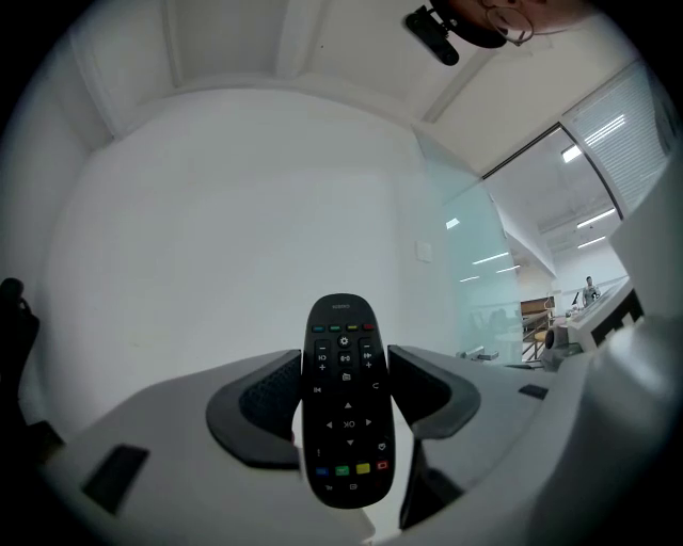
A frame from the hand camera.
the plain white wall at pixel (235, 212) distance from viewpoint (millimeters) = 443
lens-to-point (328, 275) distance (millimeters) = 490
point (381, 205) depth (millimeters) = 618
